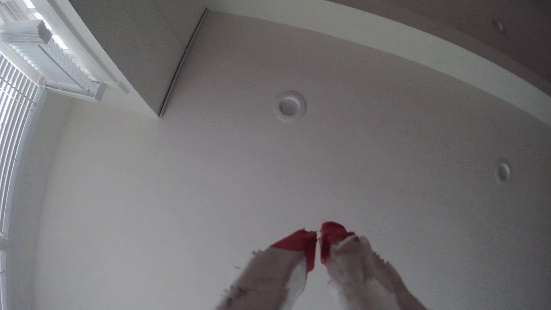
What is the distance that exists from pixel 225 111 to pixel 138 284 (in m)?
0.35

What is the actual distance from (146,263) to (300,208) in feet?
0.96

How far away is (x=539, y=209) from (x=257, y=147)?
2.026 feet

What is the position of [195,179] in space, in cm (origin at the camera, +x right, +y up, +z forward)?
(-16.0, -2.9, 58.7)

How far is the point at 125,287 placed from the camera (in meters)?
0.55

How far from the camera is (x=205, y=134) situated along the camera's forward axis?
601 mm

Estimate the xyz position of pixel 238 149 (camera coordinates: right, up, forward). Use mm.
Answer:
(-85, 21, 595)

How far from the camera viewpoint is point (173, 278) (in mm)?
556

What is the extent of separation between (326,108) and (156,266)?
410 millimetres

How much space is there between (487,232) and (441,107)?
25.9 centimetres

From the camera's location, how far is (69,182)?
585 mm

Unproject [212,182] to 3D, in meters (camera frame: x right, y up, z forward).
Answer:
(-0.129, -0.035, 0.586)

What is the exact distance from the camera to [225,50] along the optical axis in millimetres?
629

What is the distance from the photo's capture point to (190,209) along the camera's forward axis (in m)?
0.58

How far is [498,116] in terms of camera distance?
0.61 metres

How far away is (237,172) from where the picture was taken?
1.931 ft

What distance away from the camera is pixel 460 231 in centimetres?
56.8

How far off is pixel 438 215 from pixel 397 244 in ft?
0.30
